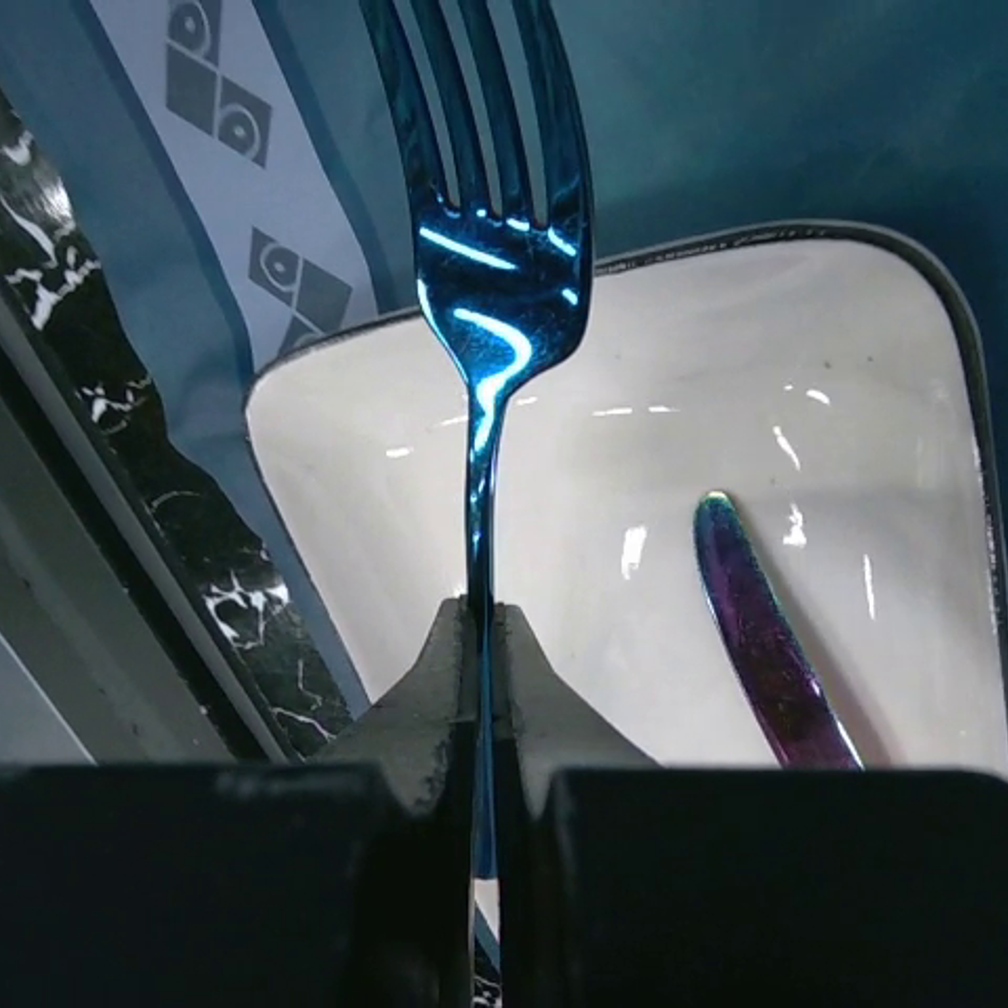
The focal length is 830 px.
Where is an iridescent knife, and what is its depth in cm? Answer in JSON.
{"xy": [807, 736], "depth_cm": 18.4}
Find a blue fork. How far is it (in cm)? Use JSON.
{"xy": [509, 263], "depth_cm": 10.8}
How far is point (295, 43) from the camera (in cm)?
17.2
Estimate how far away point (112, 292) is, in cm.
23.1
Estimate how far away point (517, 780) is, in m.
0.074
